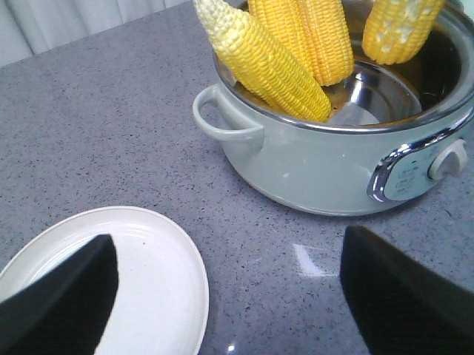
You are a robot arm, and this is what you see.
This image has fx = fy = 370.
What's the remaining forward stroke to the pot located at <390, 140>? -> The forward distance from the fingertips along the gripper's axis to the pot located at <390, 140> is 6.1 inches.
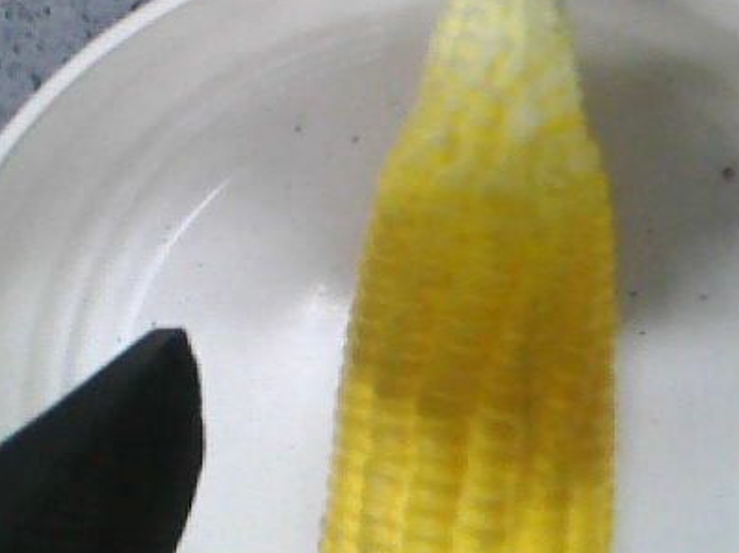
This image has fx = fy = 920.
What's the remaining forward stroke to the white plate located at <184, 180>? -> The forward distance from the fingertips along the gripper's axis to the white plate located at <184, 180> is 2.2 inches.
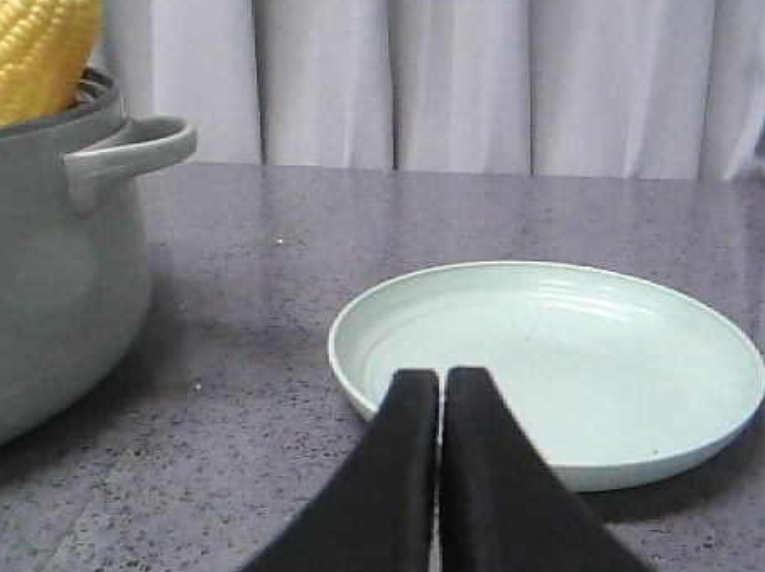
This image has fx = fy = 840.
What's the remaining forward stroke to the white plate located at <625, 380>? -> The forward distance from the fingertips along the gripper's axis to the white plate located at <625, 380> is 9.6 inches.
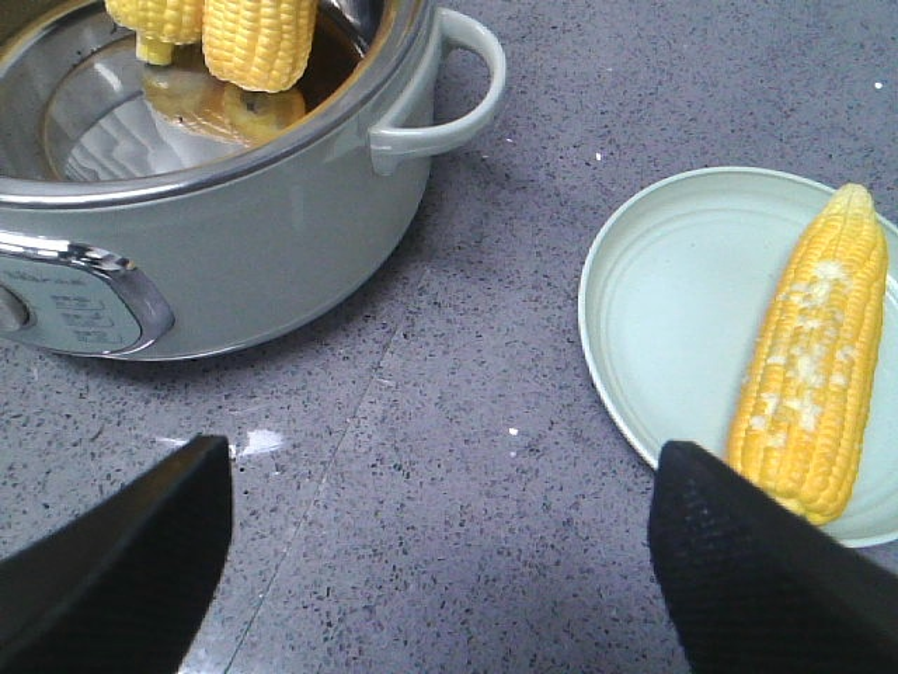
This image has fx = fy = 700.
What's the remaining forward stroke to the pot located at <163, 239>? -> The forward distance from the fingertips along the gripper's axis to the pot located at <163, 239> is 5.0 inches.
